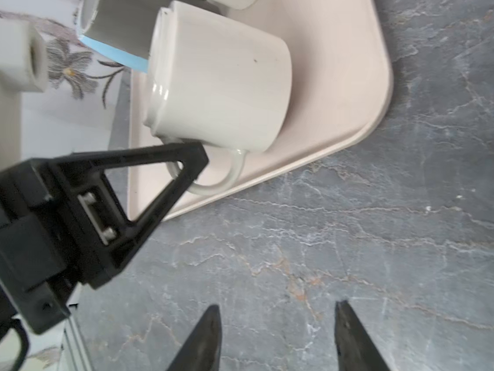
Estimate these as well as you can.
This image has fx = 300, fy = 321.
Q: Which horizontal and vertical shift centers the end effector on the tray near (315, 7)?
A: 1.3 in right, 3.0 in up
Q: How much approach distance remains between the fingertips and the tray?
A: approximately 7.3 in
